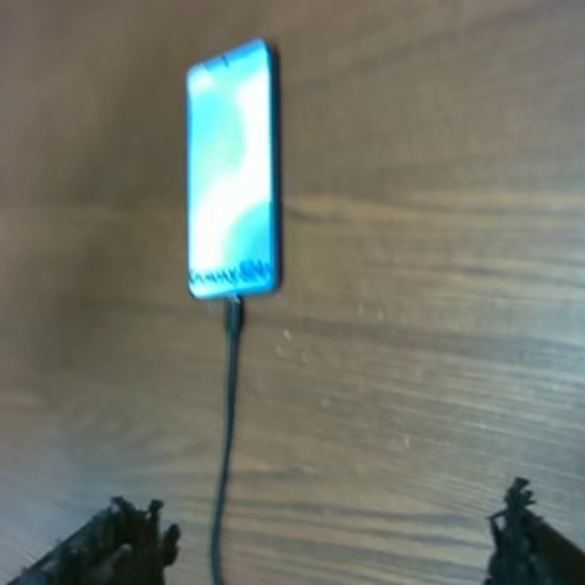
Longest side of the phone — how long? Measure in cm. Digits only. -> 16.1
